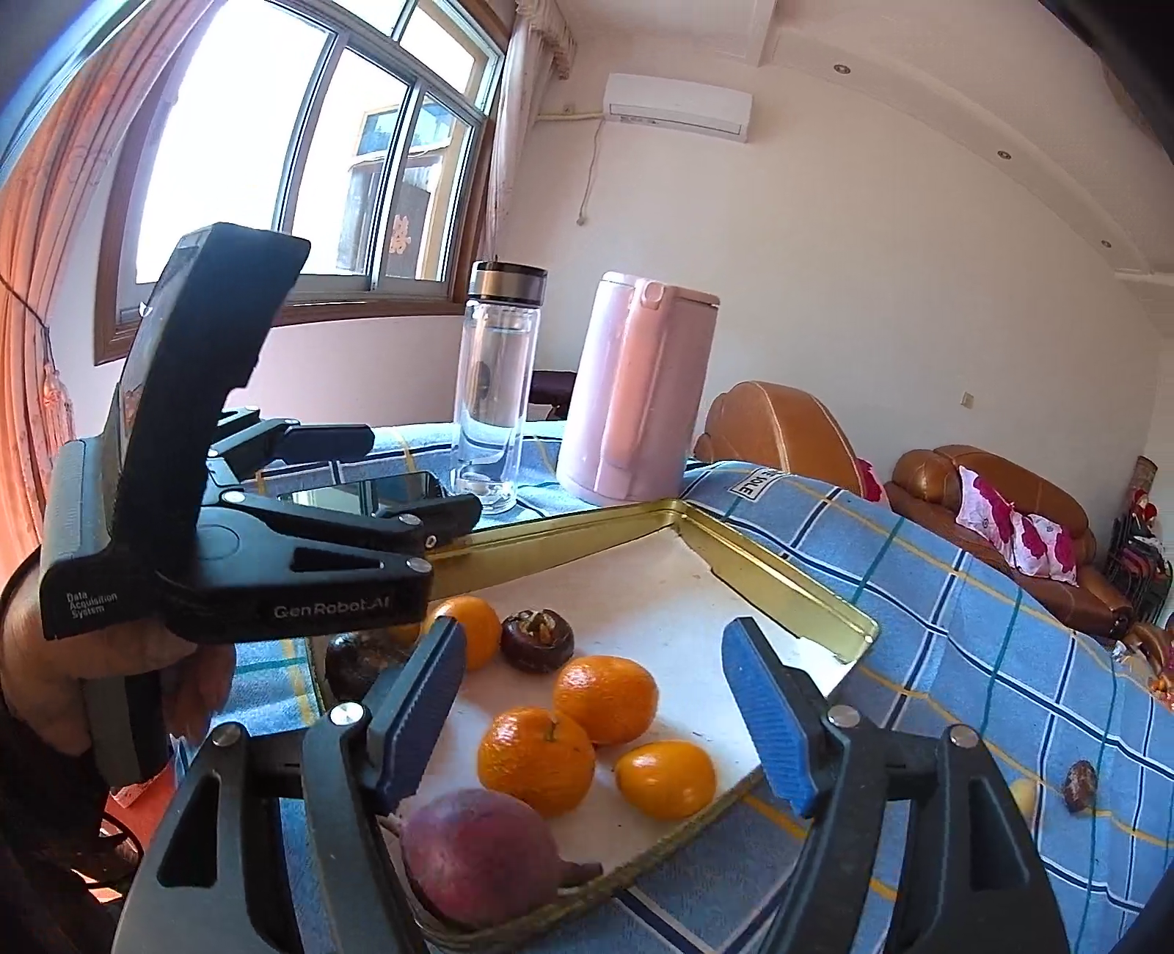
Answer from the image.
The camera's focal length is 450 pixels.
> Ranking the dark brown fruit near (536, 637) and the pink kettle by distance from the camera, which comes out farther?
The pink kettle.
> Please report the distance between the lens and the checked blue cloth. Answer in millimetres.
267 mm.
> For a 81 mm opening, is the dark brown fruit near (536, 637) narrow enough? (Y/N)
Y.
